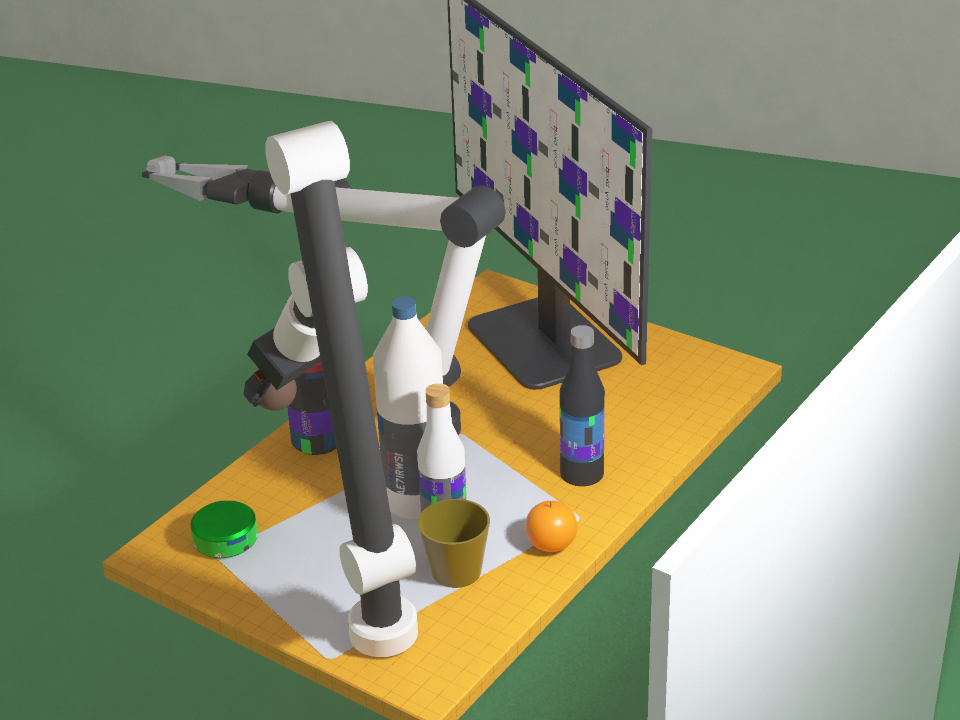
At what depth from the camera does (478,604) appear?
215.4 centimetres

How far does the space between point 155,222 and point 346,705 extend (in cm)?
179.2

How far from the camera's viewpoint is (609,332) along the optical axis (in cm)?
241.8

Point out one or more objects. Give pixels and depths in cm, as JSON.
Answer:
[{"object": "can", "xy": [224, 529], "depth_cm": 223.6}, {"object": "monitor", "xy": [552, 195], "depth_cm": 246.2}]

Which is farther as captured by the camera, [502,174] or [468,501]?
[502,174]

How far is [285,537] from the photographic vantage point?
7.459ft

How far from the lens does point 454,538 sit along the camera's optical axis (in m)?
2.218

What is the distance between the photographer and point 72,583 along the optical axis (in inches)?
125.01

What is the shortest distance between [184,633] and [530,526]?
41.93 inches

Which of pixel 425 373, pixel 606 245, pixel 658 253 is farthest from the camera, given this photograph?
pixel 658 253

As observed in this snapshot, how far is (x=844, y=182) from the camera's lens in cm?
437.5

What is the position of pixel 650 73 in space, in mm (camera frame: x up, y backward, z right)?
(749, -4513, 446)

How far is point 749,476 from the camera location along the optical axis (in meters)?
1.741

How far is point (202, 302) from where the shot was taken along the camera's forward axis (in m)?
3.987

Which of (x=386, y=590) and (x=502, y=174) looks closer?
(x=386, y=590)

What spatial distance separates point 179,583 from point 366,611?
285mm

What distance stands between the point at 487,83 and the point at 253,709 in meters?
1.120

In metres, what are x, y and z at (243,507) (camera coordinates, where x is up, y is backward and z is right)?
(-0.194, -2.273, -0.311)
